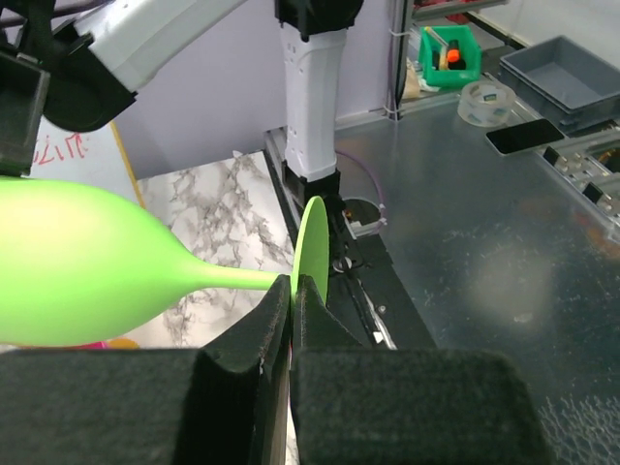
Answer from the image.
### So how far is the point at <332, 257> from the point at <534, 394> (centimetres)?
32.9 cm.

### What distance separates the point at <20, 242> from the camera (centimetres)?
14.8 cm.

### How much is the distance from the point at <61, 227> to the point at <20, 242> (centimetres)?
1.5 cm.

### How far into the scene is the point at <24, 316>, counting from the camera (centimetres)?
15.3 cm.

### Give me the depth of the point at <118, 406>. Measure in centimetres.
3.0 cm.

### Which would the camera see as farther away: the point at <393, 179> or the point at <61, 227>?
The point at <393, 179>.

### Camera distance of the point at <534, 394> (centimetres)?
47.1 cm.

